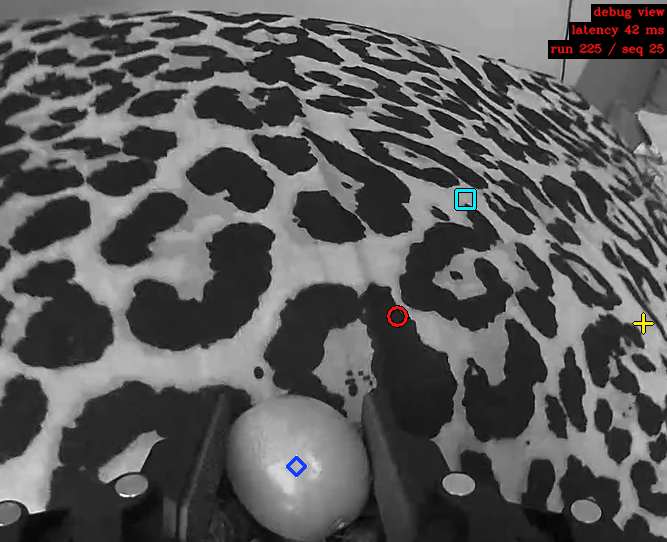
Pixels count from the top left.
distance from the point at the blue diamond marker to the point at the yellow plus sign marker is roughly 0.24 m
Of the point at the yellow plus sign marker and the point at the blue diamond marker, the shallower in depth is the point at the blue diamond marker.
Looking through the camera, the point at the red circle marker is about 0.16 m away.
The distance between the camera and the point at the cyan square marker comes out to 0.22 m.
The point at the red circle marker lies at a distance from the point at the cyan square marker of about 0.09 m.
